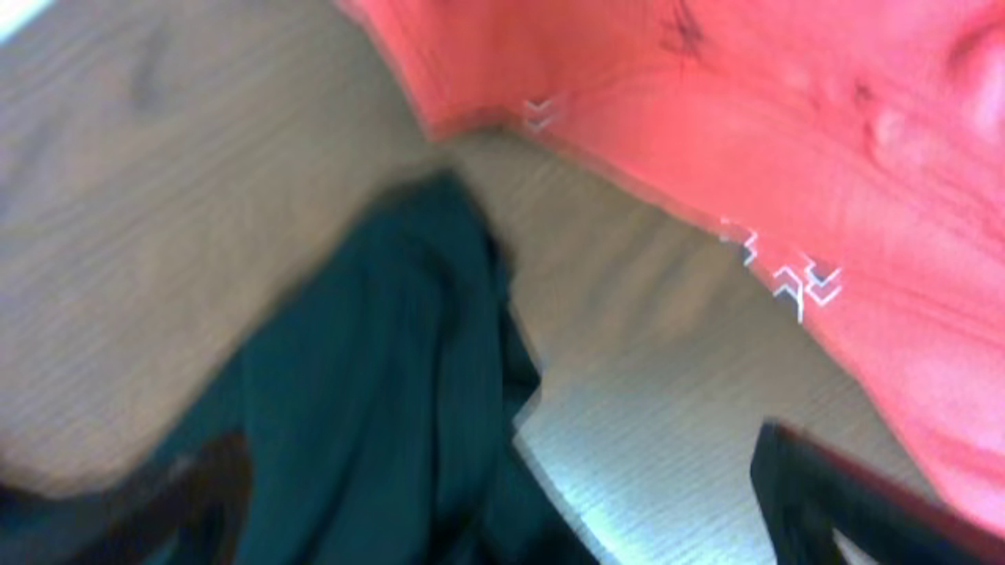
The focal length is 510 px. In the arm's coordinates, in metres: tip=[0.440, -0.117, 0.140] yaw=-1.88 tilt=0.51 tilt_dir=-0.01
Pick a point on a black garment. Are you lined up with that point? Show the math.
Black garment: at (379, 383)
Spot straight below the gripper: (551, 372)
Gap right in the image ~ -0.087 m
Gap up in the image ~ -0.008 m
Image right, in the arm's axes = (cos(yaw), sin(yaw)) = (cos(-1.88), sin(-1.88)) = (-0.304, -0.953)
Image up, in the arm's axes = (-sin(yaw), cos(yaw)) = (0.953, -0.304)
Move = gap right * image right + gap up * image up = -0.087 * (-0.304, -0.953) + (-0.008) * (0.953, -0.304) = (0.019, 0.085) m
Goal = tip + move = (0.440, -0.117) + (0.019, 0.085) = (0.459, -0.032) m
Distance to move = sqrt(0.019**2 + 0.085**2) = 0.087 m
Lined up (within 0.02 m)? 0.087 >= 0.02, so no
